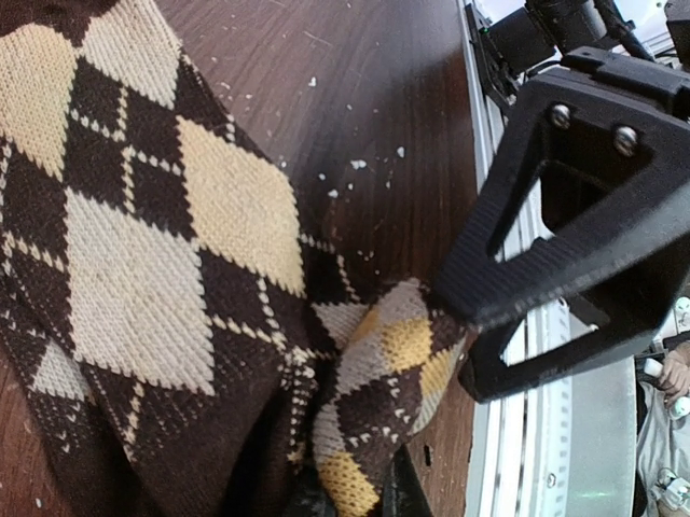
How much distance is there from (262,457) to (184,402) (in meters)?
0.023

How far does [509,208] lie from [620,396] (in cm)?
46.3

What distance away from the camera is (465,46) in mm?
290

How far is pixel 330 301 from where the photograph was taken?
104 millimetres

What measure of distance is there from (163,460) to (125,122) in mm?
80

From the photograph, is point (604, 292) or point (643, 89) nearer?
point (643, 89)

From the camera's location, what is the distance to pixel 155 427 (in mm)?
62

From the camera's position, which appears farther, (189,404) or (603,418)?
(603,418)

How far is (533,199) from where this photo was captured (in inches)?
10.66

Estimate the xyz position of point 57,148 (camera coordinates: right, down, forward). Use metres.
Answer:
(-0.069, -0.028, 0.061)

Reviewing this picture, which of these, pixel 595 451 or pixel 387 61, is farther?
pixel 595 451

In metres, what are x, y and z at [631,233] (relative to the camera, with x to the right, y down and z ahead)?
(0.059, -0.008, 0.062)

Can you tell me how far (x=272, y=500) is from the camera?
7.3 cm

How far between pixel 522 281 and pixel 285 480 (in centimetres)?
7.0

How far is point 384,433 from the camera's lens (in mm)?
72

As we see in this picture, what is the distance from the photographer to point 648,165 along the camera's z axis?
0.215 ft

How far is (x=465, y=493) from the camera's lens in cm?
13.6
